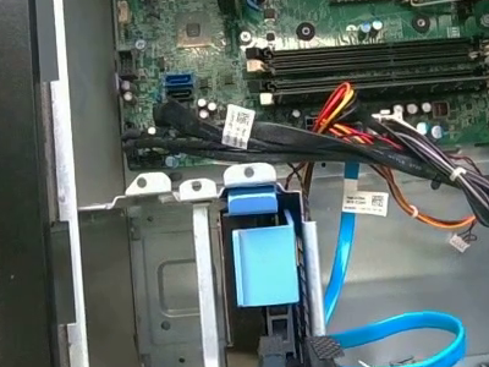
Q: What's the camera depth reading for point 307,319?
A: Roughly 6.8 inches.
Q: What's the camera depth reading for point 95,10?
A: Roughly 10.3 inches.
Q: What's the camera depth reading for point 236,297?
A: Roughly 6.6 inches.
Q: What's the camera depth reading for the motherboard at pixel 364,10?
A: Roughly 12.0 inches.
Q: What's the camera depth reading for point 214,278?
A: Roughly 6.6 inches.
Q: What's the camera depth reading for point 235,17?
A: Roughly 12.0 inches.
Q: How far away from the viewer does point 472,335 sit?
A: Roughly 12.4 inches.
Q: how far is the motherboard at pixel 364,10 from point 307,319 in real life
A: Roughly 8.4 inches.
